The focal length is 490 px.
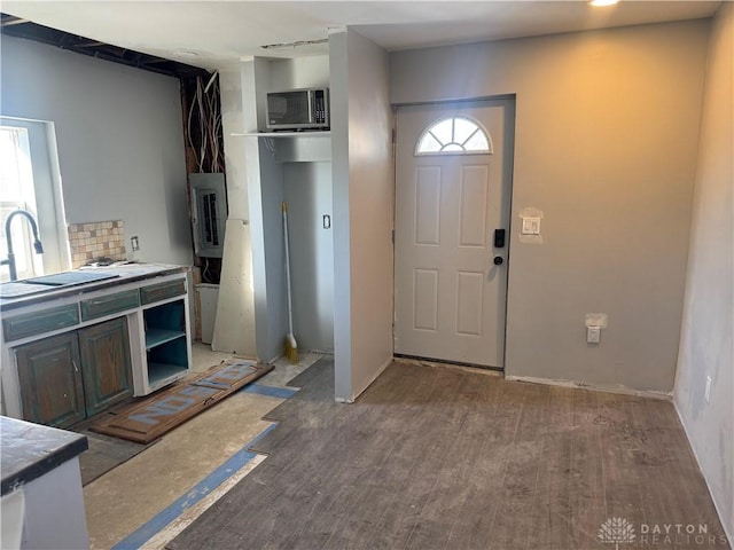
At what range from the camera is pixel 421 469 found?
103 inches

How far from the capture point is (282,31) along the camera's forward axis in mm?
3201

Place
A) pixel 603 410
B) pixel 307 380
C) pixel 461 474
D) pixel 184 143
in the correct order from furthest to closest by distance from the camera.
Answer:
1. pixel 184 143
2. pixel 307 380
3. pixel 603 410
4. pixel 461 474

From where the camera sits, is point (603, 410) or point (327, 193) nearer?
point (603, 410)

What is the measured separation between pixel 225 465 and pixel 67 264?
208cm

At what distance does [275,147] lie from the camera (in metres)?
4.15

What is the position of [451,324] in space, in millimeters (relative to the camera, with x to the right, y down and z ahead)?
(692, 409, 4012)

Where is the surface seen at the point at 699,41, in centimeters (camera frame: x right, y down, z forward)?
(204, -143, 300)

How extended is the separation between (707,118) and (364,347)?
263cm

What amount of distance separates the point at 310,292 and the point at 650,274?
8.76 ft

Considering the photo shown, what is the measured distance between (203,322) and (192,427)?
185 cm

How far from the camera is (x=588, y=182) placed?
335 centimetres

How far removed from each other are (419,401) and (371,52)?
2.47 meters

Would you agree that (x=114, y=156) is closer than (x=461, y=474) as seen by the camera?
No

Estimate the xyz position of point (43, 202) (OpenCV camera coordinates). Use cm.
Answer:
(-233, -52, 351)

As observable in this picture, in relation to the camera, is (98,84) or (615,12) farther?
(98,84)

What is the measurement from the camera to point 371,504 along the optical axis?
2336 millimetres

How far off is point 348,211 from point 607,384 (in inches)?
88.0

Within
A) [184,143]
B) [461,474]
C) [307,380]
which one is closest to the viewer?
[461,474]

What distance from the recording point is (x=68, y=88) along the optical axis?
3.55 meters

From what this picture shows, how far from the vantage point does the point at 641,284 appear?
335cm

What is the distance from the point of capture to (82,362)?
306 centimetres

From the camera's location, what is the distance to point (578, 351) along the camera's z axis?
3559 millimetres
